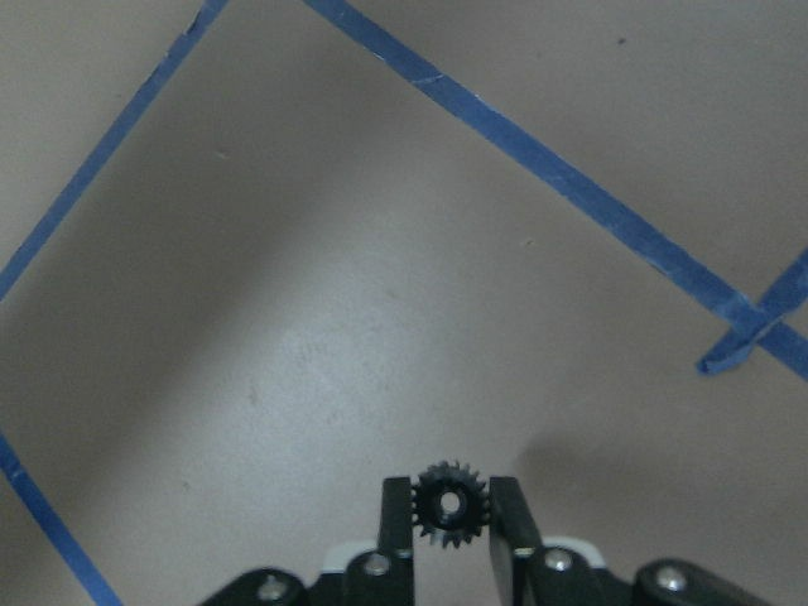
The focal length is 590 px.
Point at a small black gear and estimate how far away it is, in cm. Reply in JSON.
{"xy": [450, 499], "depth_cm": 15.6}
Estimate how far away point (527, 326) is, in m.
0.200
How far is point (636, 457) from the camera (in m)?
0.186
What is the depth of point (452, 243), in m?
0.210
